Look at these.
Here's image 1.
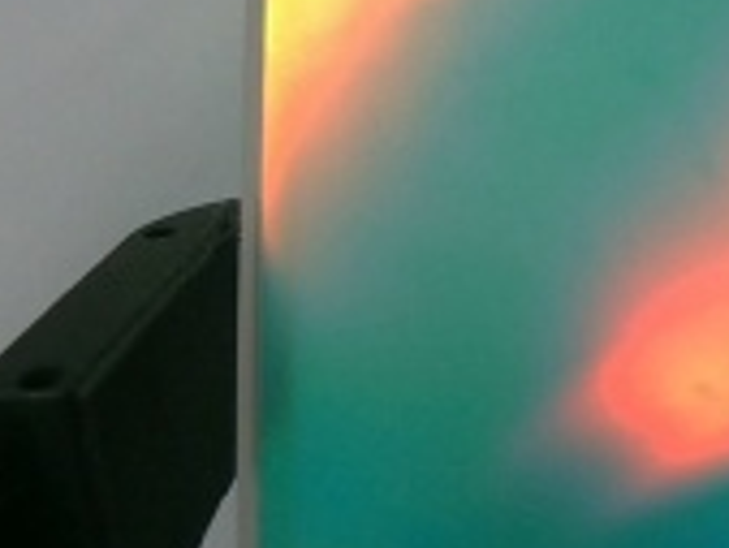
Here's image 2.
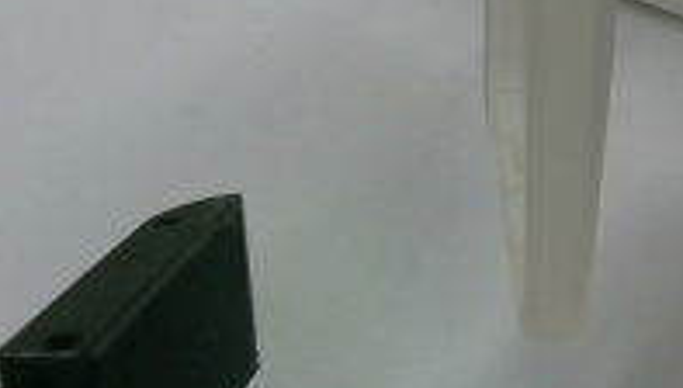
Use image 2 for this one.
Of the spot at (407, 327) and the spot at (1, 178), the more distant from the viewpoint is the spot at (1, 178).
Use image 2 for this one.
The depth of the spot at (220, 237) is 0.094 m.
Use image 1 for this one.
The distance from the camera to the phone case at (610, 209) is 0.077 m.
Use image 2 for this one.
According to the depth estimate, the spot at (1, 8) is 0.350 m from the camera.
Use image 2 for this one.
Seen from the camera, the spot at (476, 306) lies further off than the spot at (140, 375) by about 0.141 m.
